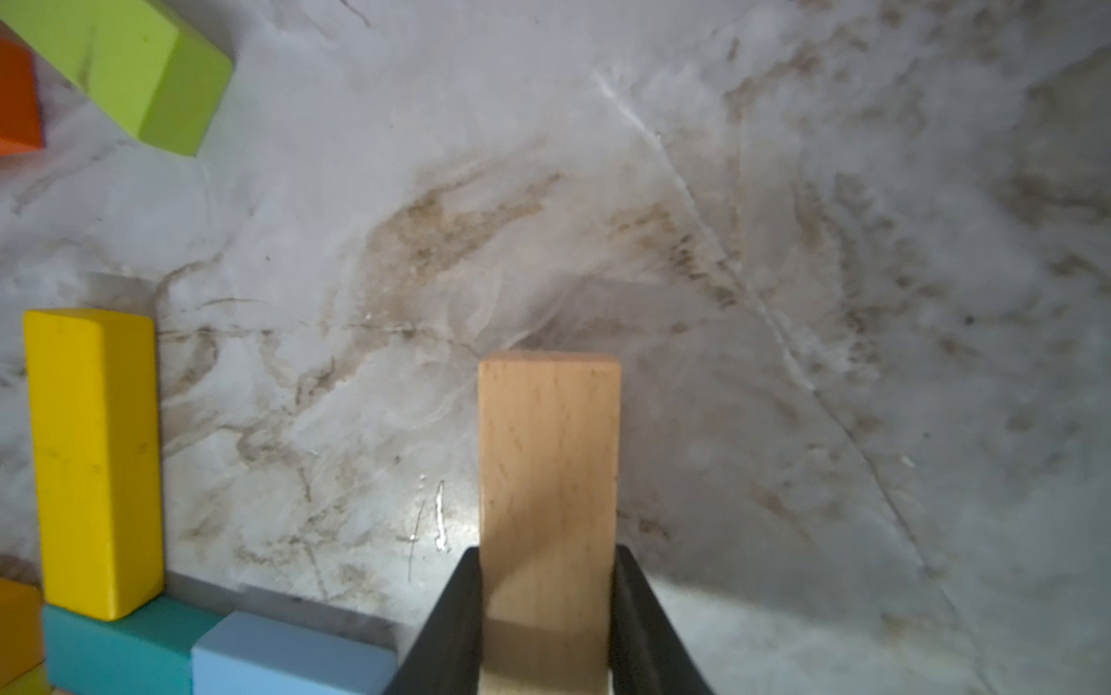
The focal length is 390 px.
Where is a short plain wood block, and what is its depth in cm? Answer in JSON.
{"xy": [550, 397], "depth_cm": 7.9}
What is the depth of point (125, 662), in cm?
12.3
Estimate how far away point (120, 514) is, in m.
0.121
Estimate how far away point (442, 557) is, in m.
0.115
